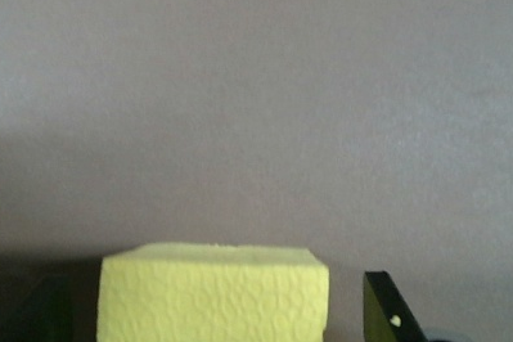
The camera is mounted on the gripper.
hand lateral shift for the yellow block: left: 0.002 m
